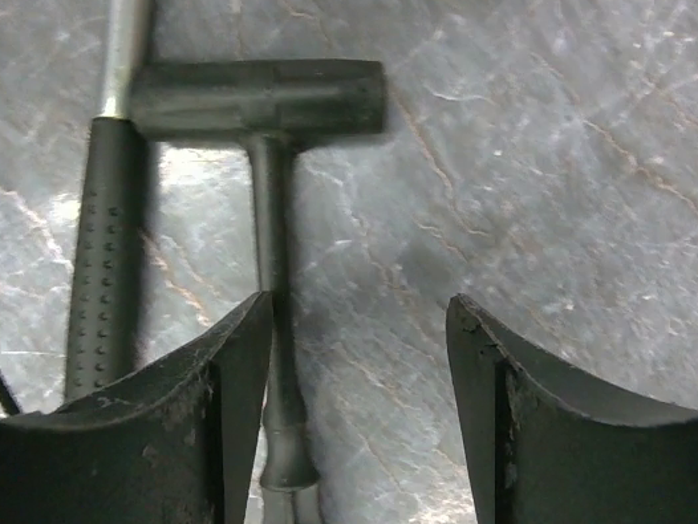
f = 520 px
Looking through the camera, the hammer at [258, 98] is about 14.7 cm away.
Looking through the camera, point [264, 500] is about 17.6 cm away.
Looking through the camera, point [466, 145] is about 16.8 cm away.
Looking through the camera, point [430, 129] is about 16.7 cm away.
Looking through the camera, point [523, 48] is about 16.4 cm away.
Looking through the camera, point [449, 66] is about 16.5 cm away.
In this image, the depth of point [400, 130] is roughly 16.7 cm.
